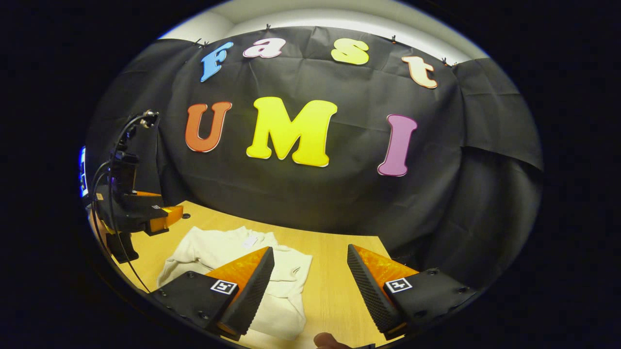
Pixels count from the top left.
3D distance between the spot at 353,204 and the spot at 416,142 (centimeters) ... 45.8
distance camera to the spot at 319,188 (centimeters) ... 68.0
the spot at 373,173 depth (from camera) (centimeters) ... 64.5
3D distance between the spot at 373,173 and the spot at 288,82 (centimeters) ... 61.3
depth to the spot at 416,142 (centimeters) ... 58.4
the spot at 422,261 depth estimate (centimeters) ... 62.0
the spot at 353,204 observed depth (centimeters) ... 69.4
